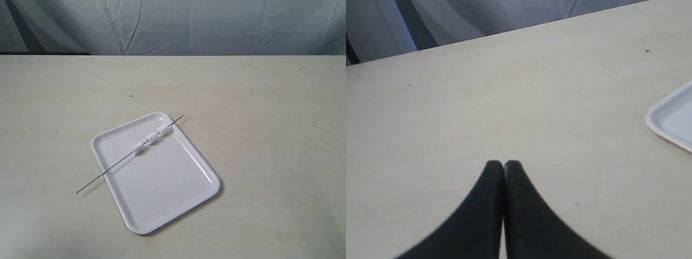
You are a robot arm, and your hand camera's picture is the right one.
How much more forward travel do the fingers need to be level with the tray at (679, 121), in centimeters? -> I'd say 20.7 cm.
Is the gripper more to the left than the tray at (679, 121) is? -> yep
